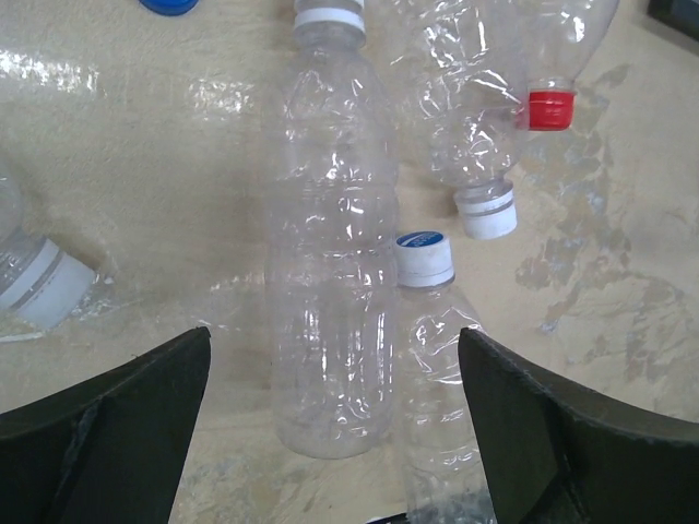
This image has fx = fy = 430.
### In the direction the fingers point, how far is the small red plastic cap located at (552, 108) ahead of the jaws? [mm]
approximately 132mm

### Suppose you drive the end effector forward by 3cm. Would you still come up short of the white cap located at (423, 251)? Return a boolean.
true

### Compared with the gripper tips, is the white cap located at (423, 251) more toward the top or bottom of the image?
top

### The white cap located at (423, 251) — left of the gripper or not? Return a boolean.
false

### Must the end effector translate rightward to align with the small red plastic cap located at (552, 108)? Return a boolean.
true

